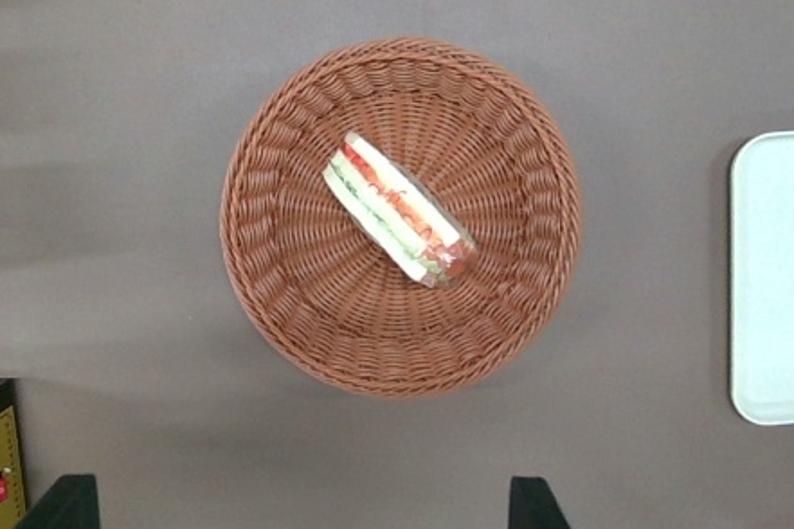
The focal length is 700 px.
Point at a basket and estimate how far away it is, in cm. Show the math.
Location: (434, 105)
Endpoints: (274, 345), (528, 91)
Span in pixels = √((528 − 274)² + (345 − 91)²) = 359 px
True span ≈ 29.3 cm
Distance from the camera = focal length × true span ÷ span in pixels = 700 × 29.3 ÷ 359 = 57.1 cm
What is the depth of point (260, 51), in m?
0.605
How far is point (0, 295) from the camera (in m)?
0.641
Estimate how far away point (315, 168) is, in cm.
60.7
